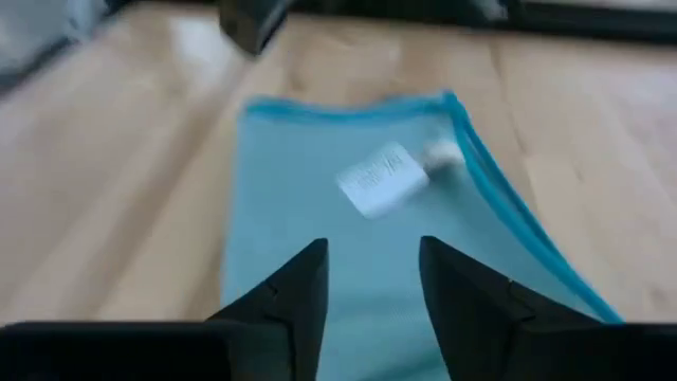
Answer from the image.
Query: is the white label @ x=382, y=177 more right than the gripper fingers
Result: Yes.
Query: you're the gripper. is the cloth @ x=360, y=221 less than 4 centimeters from your fingertips?
Result: No.
Query: Teleop check — nudging the hand 5 centimeters forward, would it still be short of the white label @ x=382, y=177?
Result: Yes.
